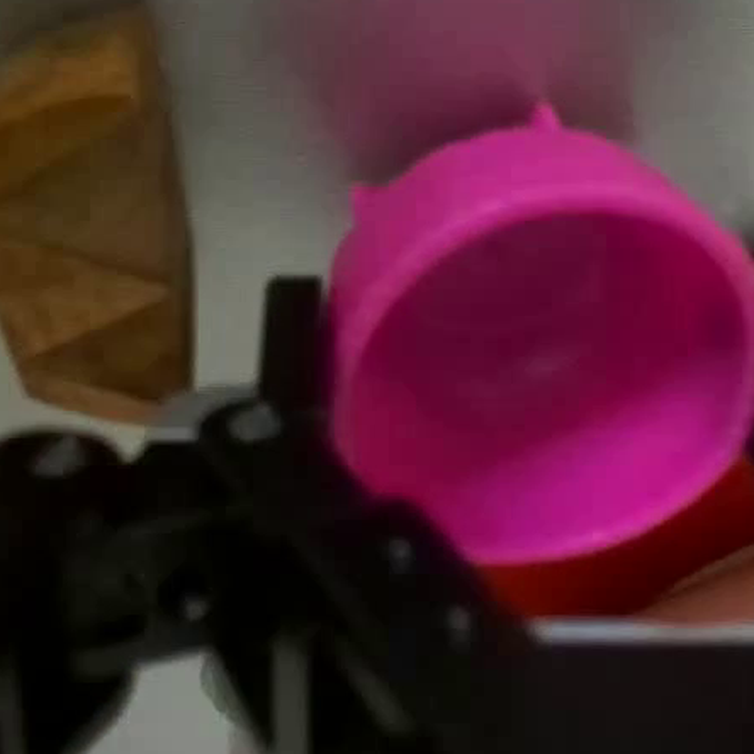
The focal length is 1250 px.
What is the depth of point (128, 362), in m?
0.168
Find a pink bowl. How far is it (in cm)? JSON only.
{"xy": [545, 294], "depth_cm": 17.6}
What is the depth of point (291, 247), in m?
0.190
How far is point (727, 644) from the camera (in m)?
0.096
